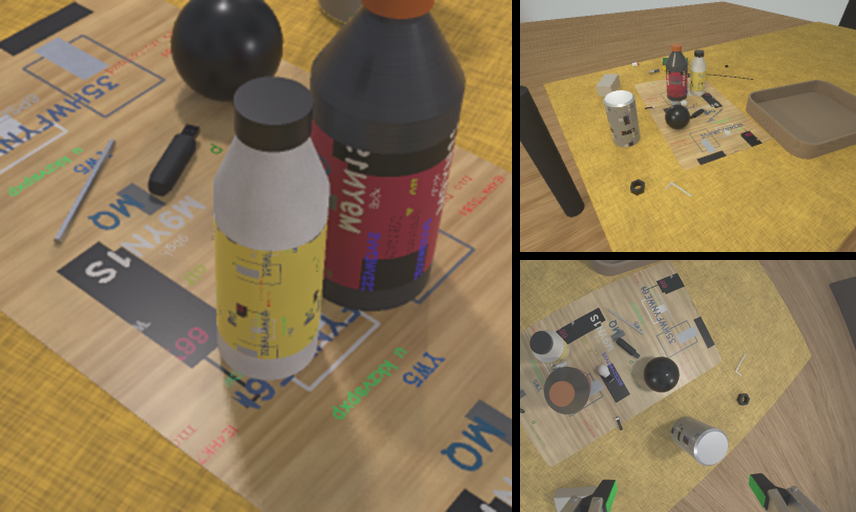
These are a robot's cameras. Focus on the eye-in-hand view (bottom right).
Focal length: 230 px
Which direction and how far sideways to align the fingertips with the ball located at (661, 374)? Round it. Measured sideways from the fingers, the position of the ball located at (661, 374) is 2 cm to the left.
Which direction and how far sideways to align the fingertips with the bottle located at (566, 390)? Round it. Measured sideways from the fingers, the position of the bottle located at (566, 390) is 13 cm to the left.
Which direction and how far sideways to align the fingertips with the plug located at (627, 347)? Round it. Measured sideways from the fingers, the position of the plug located at (627, 347) is 8 cm to the left.
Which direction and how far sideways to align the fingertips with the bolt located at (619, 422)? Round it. Measured sideways from the fingers, the position of the bolt located at (619, 422) is 10 cm to the left.
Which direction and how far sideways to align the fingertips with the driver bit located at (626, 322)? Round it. Measured sideways from the fingers, the position of the driver bit located at (626, 322) is 9 cm to the left.
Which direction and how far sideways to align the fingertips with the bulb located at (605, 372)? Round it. Measured sideways from the fingers, the position of the bulb located at (605, 372) is 12 cm to the left.
